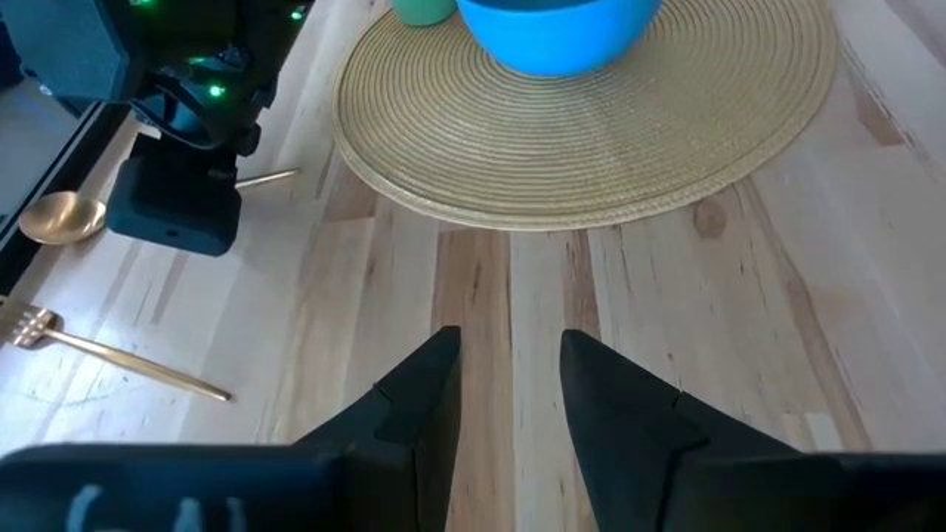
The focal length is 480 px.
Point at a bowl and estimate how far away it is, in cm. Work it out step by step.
Location: (550, 37)
Endpoints: (476, 38), (636, 38)
Span in the image = 636 - 476 = 160 px
True span ~ 10.9 cm
Distance from the camera = focal length * true span / span in the image = 480 * 10.9 / 160 = 32.7 cm
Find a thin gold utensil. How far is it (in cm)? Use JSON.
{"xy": [27, 322], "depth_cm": 32.3}
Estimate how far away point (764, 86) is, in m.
0.306
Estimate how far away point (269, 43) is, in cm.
24.9
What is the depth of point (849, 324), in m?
0.215
